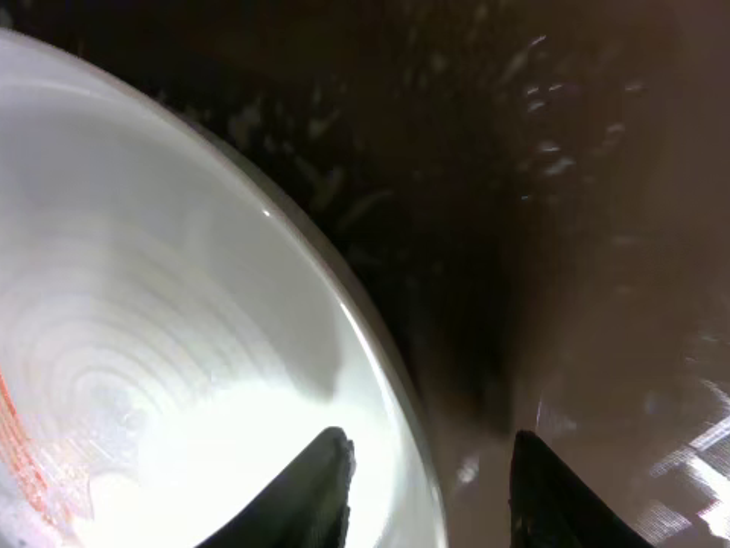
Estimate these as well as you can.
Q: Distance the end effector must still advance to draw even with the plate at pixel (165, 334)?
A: 28 mm
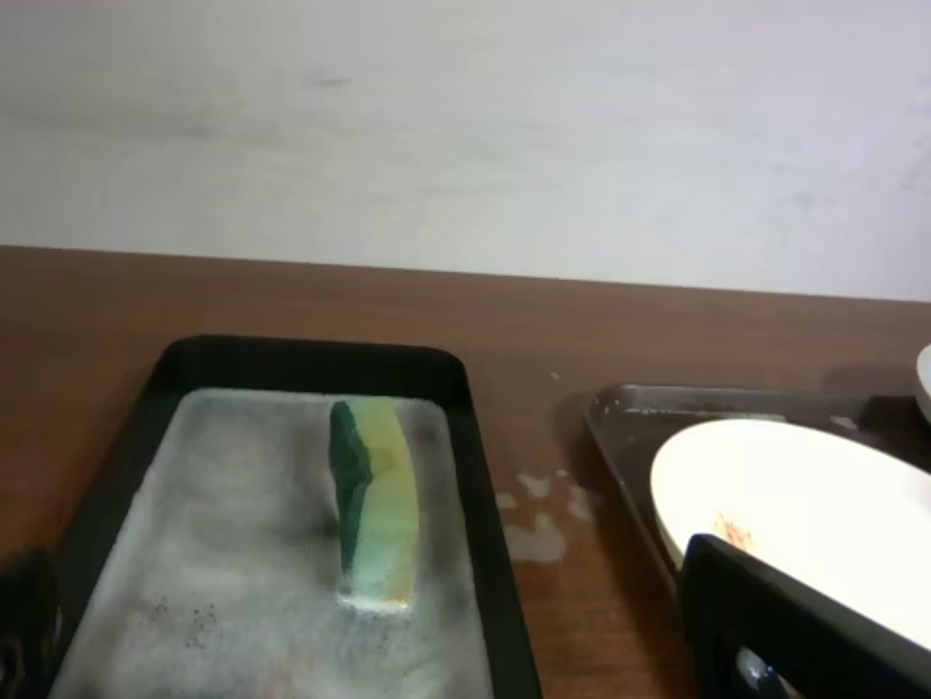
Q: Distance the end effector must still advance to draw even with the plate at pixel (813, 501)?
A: 213 mm
